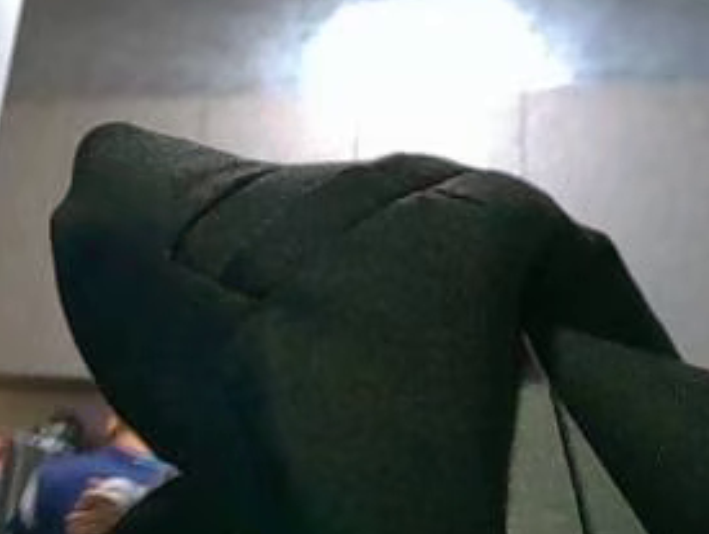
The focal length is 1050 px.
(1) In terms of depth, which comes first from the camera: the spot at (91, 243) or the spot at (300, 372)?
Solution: the spot at (300, 372)
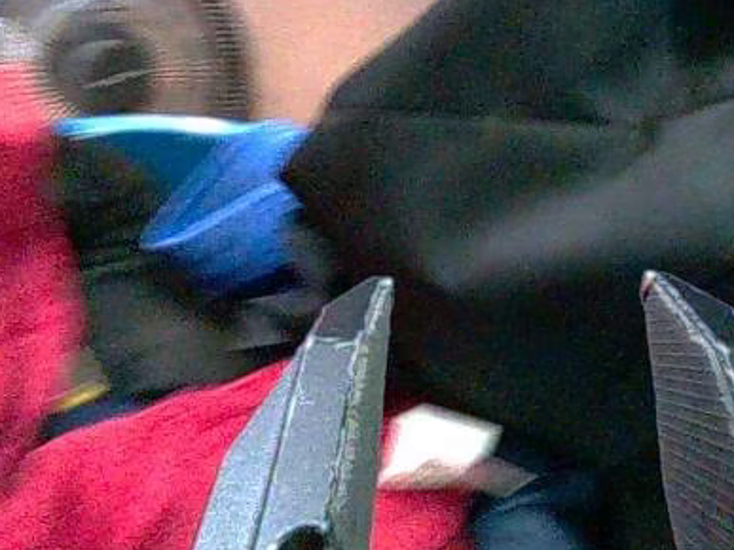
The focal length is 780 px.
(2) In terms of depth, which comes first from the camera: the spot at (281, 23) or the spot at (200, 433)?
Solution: the spot at (200, 433)
